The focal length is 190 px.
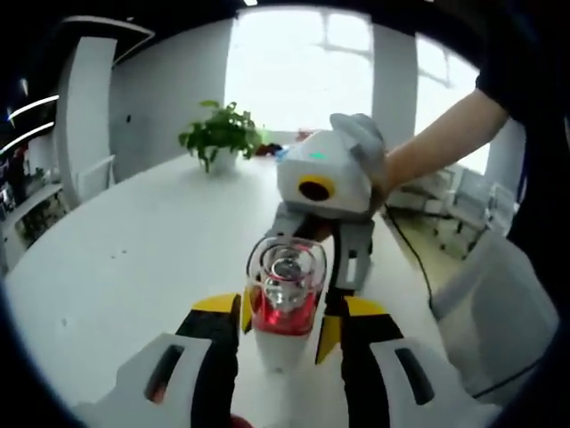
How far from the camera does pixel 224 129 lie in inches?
26.94

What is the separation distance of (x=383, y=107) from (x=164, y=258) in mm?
2518

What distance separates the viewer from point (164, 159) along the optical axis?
2314mm

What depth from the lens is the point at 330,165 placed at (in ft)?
0.393

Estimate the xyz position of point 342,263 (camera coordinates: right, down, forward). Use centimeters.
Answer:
(4.4, 4.1, 15.1)

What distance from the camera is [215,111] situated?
72.9 centimetres

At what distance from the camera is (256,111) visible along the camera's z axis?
2057 millimetres

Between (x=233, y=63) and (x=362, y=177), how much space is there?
2.571 metres

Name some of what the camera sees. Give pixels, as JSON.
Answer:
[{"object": "table", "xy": [125, 259]}]

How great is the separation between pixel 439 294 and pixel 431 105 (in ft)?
9.071

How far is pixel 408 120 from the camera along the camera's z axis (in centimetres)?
189.6

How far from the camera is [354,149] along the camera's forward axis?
0.406ft

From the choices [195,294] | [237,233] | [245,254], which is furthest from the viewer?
[237,233]

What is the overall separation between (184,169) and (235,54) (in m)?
1.943

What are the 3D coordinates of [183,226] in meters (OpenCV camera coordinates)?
(-0.254, 0.031, 0.402)

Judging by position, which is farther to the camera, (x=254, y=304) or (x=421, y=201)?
(x=421, y=201)

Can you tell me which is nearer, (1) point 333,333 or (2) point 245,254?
(1) point 333,333

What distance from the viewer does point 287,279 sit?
3.76 inches
